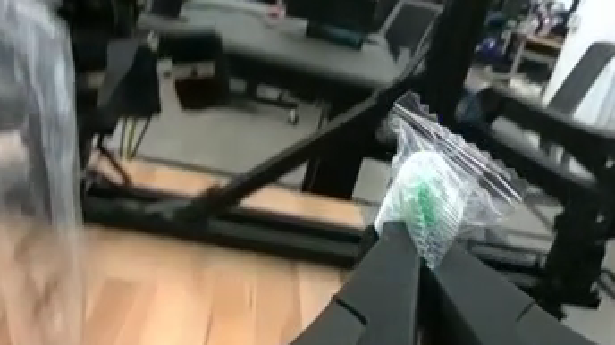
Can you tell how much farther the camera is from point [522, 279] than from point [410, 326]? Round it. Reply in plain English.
Relative to point [410, 326], point [522, 279] is further back by 61 centimetres.

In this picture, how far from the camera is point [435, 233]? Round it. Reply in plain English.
The estimated depth of point [435, 233] from the camera is 10 centimetres.

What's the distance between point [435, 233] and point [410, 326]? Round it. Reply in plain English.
The distance of point [435, 233] from point [410, 326] is about 3 centimetres.

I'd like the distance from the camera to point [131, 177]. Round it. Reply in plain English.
From the lens, point [131, 177] is about 71 centimetres away.

